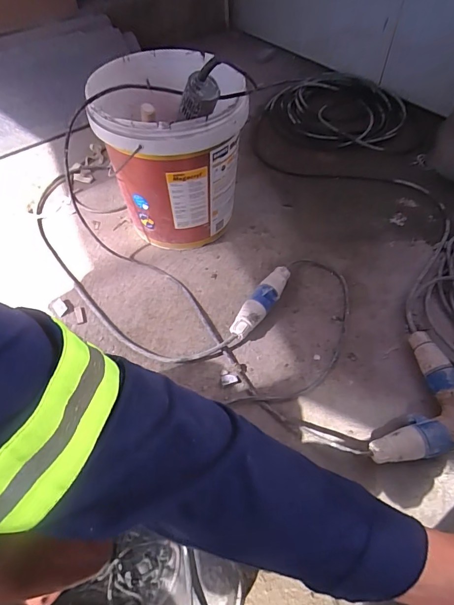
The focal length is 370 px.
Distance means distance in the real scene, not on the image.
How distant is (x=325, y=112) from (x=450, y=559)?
1.345 m

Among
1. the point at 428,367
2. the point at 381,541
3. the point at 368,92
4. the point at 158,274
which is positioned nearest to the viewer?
the point at 381,541

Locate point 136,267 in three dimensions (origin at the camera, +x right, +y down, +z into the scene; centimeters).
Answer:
(-20.7, -7.9, 85.4)

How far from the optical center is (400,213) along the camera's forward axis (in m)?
0.963

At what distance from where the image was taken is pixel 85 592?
0.430m

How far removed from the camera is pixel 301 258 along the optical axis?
85.7cm

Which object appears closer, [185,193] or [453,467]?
[453,467]

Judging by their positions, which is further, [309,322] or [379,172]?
[379,172]

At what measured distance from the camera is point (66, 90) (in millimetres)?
1056

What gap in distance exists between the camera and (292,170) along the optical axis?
106.2 cm

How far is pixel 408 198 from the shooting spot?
3.277 feet

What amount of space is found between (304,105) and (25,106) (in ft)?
2.914

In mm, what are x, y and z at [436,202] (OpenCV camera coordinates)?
(551, -262, 984)

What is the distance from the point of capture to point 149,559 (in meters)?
0.465

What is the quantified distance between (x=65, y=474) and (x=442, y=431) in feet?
1.932

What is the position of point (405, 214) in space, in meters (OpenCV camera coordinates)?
(0.459, -0.227, 0.963)

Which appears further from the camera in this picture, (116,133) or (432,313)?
(432,313)

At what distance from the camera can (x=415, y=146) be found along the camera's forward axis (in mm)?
1118

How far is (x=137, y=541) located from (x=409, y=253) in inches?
31.25

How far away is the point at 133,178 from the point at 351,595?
714 mm

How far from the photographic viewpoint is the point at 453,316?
766mm

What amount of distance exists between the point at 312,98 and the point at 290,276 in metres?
0.834

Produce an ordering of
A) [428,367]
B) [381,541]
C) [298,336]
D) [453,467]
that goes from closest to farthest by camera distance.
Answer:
[381,541] → [453,467] → [428,367] → [298,336]
